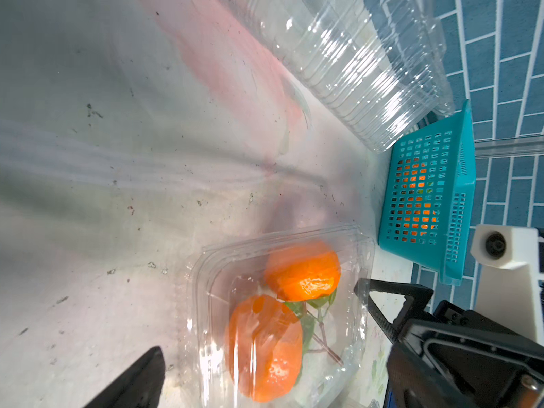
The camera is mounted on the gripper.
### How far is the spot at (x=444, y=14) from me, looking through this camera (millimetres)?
342

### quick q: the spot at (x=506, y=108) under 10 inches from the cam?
No

